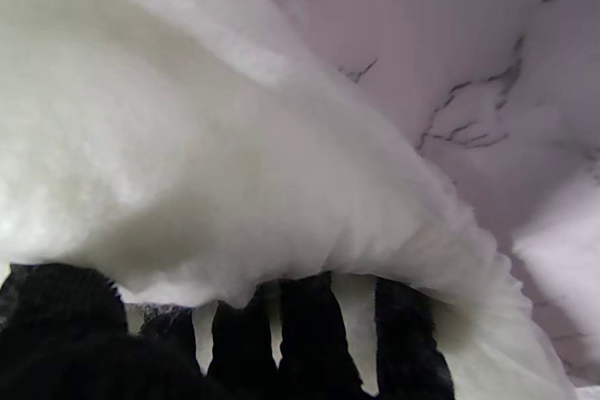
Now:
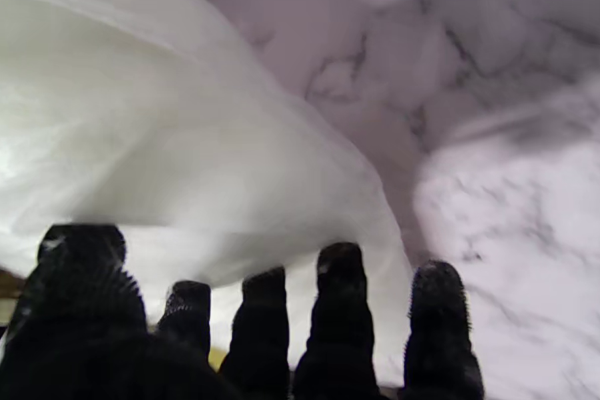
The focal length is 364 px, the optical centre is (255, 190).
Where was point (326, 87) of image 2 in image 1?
[455, 126]
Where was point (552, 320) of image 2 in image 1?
out of view
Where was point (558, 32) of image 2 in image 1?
out of view
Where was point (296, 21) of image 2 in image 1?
[413, 36]
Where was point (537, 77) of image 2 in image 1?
out of view
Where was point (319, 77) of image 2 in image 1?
[445, 112]
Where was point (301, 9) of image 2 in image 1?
[422, 18]
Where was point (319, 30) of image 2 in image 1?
[448, 43]
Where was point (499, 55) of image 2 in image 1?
out of view
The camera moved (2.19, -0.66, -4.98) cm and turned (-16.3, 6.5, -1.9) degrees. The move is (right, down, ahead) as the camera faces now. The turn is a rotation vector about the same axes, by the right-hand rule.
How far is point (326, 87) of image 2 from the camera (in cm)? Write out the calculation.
Same point in image 1: (455, 126)
Lens distortion: small
With the camera's turn undone = (455, 126) rotated by (16.3, -6.5, 1.9) degrees = (423, 24)
Shift in x = 423 - 326 = 97 px
Pixels from centre = 423 - 255 = 168 px
Depth = (focal length · move right - pixels from centre · move ahead) / shift = (364 · 2.19 - 168 · (-4.98)) / 97 = (797.16 - (-836.64)) / 97 = 1633.8 / 97 = 16.8 cm
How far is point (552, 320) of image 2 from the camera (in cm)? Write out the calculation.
Same point in image 1: out of view, so can't triangulate
Estimated depth ≈ 24.4 cm
